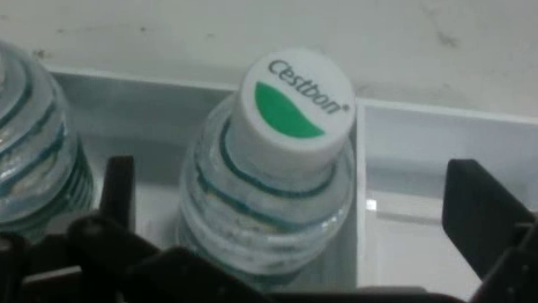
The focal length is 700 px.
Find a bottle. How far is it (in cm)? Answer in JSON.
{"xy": [267, 176], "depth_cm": 20.9}
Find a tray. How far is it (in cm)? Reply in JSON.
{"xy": [390, 243], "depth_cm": 35.6}
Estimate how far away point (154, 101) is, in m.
0.336
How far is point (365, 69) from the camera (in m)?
0.402
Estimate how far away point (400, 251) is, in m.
0.354
